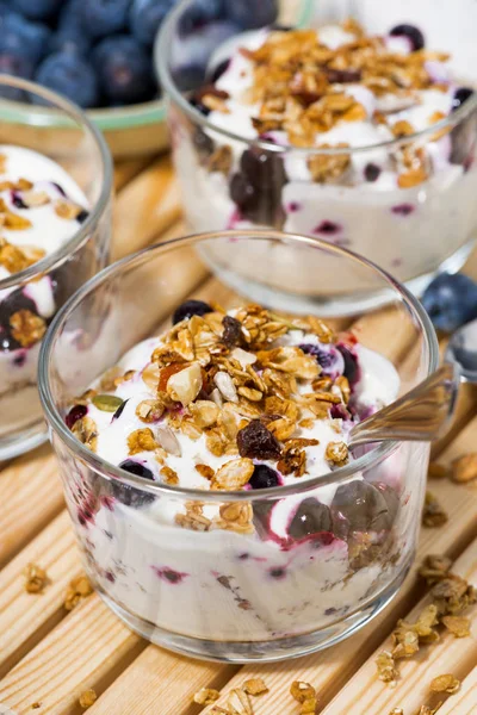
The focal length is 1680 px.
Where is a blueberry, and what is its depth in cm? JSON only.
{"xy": [124, 70], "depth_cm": 53.3}
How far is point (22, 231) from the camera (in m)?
0.437
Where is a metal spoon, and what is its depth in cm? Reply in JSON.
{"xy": [413, 412], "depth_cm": 34.9}
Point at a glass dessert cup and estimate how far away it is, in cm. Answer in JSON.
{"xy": [258, 560], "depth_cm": 35.0}
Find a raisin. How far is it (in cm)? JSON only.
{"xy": [258, 441], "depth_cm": 36.2}
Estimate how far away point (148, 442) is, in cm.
36.3
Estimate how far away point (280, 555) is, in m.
0.349
